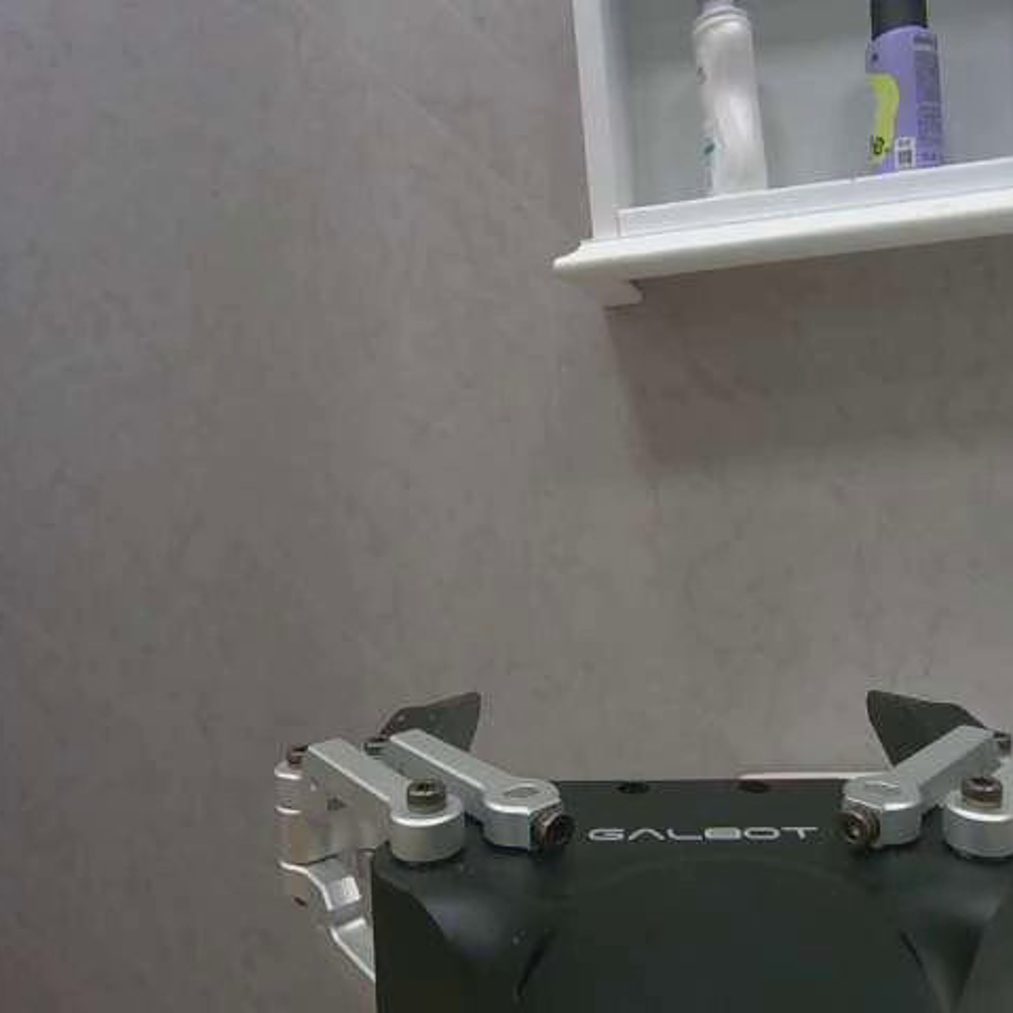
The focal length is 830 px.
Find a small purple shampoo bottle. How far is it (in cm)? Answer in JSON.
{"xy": [904, 51], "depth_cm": 50.2}
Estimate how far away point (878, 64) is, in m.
0.511
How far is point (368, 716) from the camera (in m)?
0.701
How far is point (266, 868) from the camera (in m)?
0.745
